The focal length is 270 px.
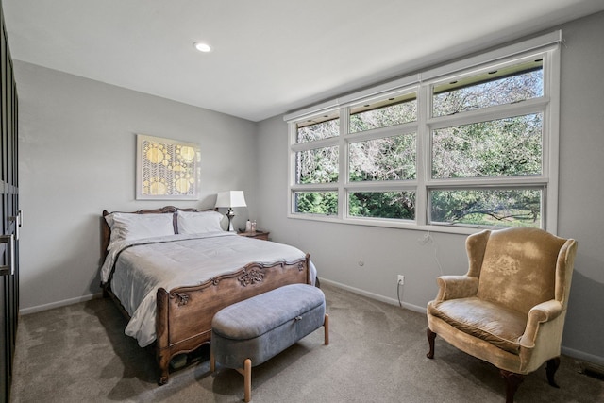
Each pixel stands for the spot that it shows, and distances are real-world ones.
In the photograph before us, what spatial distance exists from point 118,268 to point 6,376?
1.31 meters

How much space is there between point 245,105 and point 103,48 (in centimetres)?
182

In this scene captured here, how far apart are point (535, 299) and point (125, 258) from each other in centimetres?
339

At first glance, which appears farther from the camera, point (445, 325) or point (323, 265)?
point (323, 265)

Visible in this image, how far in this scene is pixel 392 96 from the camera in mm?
3189

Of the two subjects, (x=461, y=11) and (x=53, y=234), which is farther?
(x=53, y=234)

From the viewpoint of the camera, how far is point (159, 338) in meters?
1.76

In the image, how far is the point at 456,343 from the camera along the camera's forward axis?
185 centimetres

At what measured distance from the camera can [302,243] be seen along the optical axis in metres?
4.18

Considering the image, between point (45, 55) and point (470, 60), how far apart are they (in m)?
4.08

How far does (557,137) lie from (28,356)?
4481 millimetres

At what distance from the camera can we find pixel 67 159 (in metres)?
3.03

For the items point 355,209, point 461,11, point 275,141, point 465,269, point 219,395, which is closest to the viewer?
point 219,395

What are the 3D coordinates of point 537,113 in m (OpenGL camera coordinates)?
(2.04, 0.76, -2.34)

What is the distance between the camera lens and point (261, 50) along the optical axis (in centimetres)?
256

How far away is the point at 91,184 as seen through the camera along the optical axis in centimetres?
320

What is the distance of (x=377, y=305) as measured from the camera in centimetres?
310

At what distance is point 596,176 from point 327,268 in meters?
2.83

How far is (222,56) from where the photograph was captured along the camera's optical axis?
2658 millimetres

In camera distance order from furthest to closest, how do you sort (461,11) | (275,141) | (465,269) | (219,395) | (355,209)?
(275,141) → (355,209) → (465,269) → (461,11) → (219,395)

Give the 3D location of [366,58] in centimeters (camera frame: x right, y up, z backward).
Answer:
(65, 143, -270)

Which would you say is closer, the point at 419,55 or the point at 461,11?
the point at 461,11

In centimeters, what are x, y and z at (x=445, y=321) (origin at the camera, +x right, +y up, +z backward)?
(103, -86, -193)
